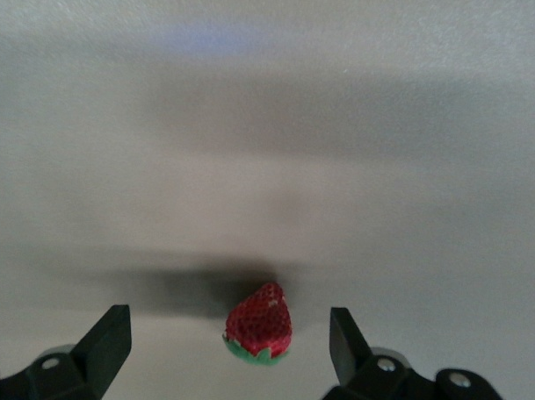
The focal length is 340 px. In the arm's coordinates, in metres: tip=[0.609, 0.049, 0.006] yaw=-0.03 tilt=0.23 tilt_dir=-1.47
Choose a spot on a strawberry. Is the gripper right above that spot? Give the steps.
Strawberry: at (258, 332)
Where the gripper would land: (233, 314)
Offset right in the picture ≈ 0.011 m
Offset up in the picture ≈ 0.000 m
Picture right, in the arm's axes = (cos(yaw), sin(yaw)) = (cos(-0.03), sin(-0.03)) = (1.000, -0.030)
Picture up, in the arm's axes = (-sin(yaw), cos(yaw)) = (0.030, 1.000)
Move = offset right · picture right + offset up · picture up = 0.011 · (1.000, -0.030) + 0.000 · (0.030, 1.000) = (0.011, 0.000) m
New position = tip + move = (0.609, 0.049) + (0.011, 0.000) = (0.620, 0.049) m
Distance to move = √(0.011² + 0.000²) = 0.011 m
Lined up (within 0.02 m)? 0.011 < 0.02, so yes
